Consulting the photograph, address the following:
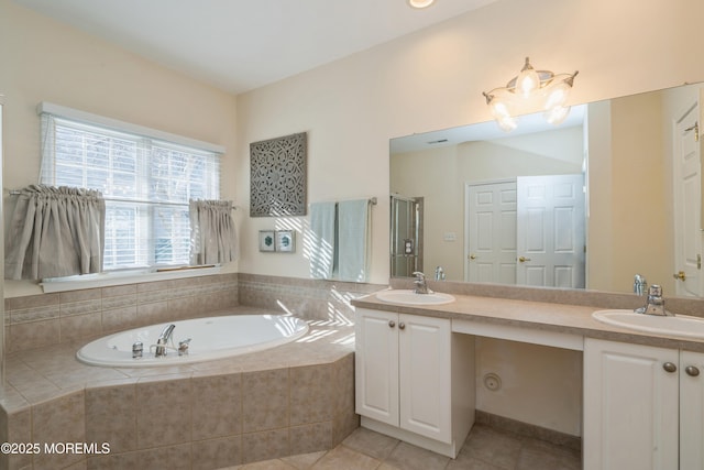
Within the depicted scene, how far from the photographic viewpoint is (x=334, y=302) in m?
2.69

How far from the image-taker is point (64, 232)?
2.08 metres

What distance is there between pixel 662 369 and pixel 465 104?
1.73m

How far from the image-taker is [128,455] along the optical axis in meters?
1.58

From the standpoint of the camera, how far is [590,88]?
1.78m

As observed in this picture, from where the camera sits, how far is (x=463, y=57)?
6.99ft

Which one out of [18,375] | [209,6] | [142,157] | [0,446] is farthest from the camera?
[142,157]

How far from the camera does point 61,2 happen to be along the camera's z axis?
2002 mm

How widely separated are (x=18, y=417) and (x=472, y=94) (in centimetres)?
292

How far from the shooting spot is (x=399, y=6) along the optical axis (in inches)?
80.7

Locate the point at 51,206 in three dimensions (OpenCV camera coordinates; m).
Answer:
(-1.94, -0.18, 2.04)

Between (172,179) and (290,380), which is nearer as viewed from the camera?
(290,380)

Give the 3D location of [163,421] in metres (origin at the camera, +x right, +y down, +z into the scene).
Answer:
(-0.96, 0.95, 1.61)

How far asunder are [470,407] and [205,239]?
254 cm

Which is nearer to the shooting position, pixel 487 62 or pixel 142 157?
pixel 487 62

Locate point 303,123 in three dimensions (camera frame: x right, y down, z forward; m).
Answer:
(-0.45, -1.02, 2.89)

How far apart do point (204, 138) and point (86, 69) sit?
96 cm

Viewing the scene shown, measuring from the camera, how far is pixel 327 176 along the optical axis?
2.74 meters

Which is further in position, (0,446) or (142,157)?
(142,157)

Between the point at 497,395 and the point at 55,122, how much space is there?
3449 mm

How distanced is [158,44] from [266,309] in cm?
241

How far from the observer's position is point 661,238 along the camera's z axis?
1587 millimetres

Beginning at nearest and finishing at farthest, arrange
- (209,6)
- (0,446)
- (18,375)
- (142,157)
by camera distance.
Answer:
(0,446) < (18,375) < (209,6) < (142,157)
